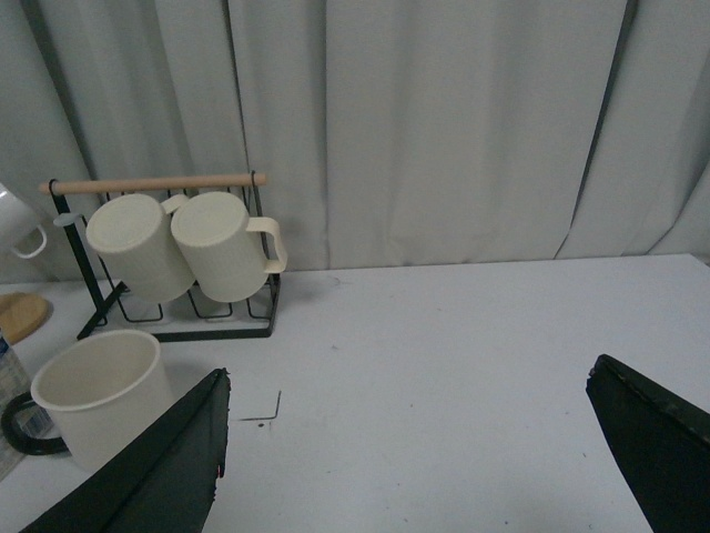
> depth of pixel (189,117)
roughly 0.501 m
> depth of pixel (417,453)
roughly 0.382 m
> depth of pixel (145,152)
roughly 0.529 m
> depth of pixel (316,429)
roughly 0.406 m
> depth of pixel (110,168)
roughly 0.551 m
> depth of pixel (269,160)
roughly 0.538 m
